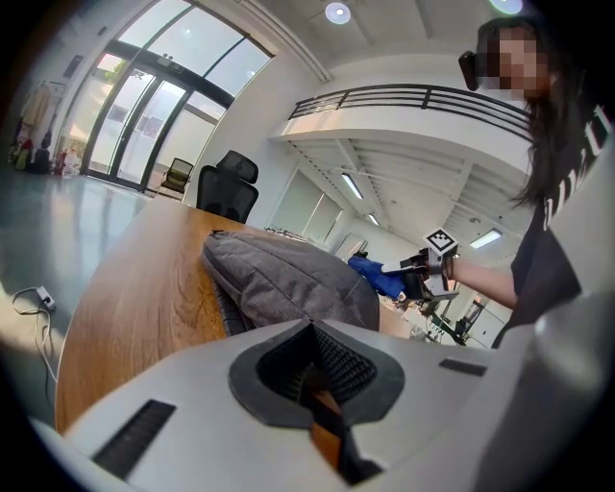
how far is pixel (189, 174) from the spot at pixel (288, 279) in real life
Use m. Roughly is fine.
3.8
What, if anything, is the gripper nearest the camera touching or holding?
Can't tell for sure; its jaws look empty
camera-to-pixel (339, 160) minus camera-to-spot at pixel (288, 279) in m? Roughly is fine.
2.9
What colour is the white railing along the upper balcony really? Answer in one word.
Black
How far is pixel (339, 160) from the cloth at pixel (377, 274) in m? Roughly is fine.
3.5
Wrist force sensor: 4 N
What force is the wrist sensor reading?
4 N
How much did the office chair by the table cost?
Can't tell from the photo
